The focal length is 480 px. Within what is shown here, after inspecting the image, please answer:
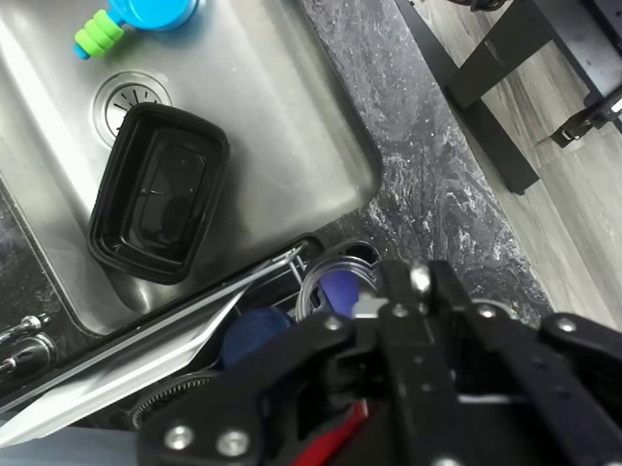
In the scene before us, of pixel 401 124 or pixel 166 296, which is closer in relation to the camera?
pixel 401 124

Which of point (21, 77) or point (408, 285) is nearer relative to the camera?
point (408, 285)

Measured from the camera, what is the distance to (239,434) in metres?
0.087

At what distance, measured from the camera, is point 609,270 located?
1330 mm

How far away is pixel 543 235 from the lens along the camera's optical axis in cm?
134.0

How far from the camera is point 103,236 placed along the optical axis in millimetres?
662

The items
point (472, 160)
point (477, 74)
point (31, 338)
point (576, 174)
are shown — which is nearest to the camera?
point (472, 160)

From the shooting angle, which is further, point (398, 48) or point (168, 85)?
point (168, 85)

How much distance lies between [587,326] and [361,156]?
1.719 feet

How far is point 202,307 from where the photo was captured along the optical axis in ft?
1.290

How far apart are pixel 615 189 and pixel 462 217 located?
3.551 feet

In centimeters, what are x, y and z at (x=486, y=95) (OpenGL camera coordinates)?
(49.7, 39.0, -132.7)

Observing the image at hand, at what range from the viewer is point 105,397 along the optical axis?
315mm

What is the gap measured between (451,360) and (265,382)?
0.206ft

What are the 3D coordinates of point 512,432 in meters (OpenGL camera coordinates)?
(0.037, -0.037, -0.085)

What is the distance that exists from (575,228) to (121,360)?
4.301 ft

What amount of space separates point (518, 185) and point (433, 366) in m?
1.321

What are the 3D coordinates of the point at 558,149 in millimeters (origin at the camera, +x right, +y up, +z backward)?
(702, 237, -1319)

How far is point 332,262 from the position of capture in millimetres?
364

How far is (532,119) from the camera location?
1.319 m

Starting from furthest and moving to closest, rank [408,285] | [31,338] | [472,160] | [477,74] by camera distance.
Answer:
[477,74]
[31,338]
[472,160]
[408,285]

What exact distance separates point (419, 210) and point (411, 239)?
0.033 meters

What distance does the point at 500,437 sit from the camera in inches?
3.32
